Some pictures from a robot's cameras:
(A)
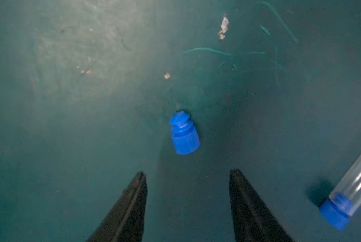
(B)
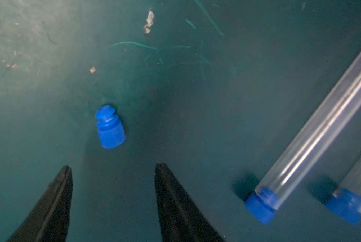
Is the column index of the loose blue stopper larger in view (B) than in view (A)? no
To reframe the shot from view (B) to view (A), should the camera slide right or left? left
